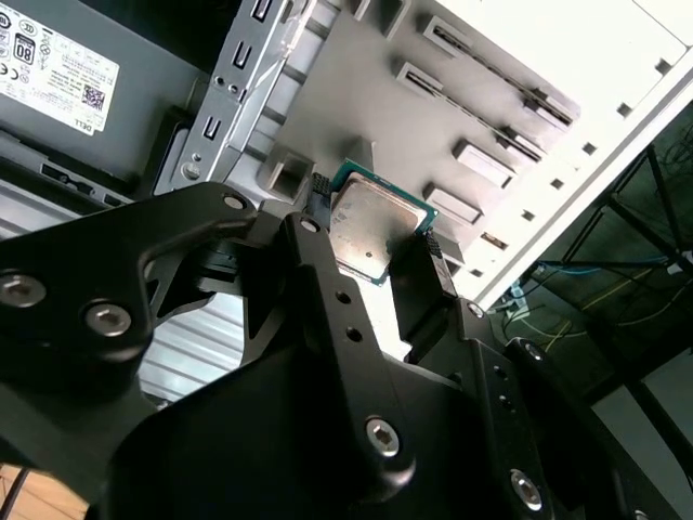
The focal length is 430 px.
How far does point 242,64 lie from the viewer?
7.58 inches

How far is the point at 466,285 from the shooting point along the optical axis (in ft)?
1.550

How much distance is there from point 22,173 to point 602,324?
175.8 cm

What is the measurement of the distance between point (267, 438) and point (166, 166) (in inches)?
7.60

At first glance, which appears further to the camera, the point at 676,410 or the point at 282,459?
the point at 676,410

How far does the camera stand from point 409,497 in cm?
6.4

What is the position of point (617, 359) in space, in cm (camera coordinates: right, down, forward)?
(88.7, 33.0, 138.1)

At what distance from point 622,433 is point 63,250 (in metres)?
2.008

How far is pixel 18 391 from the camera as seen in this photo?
5.7 centimetres

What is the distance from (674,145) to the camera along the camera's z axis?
1229 mm

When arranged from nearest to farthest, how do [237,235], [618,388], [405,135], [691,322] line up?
1. [237,235]
2. [405,135]
3. [691,322]
4. [618,388]

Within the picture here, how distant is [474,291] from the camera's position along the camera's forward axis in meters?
0.475

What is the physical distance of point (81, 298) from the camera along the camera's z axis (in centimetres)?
6.5

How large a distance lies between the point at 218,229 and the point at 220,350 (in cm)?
46.6

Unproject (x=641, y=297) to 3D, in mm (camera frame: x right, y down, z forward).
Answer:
(1048, 140, 1500)

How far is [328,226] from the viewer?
0.403 ft

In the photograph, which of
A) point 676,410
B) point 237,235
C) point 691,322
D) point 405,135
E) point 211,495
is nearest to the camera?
point 211,495

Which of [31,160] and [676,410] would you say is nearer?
[31,160]

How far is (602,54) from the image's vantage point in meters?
0.348

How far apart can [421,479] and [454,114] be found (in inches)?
13.68

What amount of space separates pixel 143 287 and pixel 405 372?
0.173ft

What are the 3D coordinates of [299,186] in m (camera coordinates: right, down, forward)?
(-0.040, -0.062, 0.375)

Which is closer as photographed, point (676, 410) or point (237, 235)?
point (237, 235)
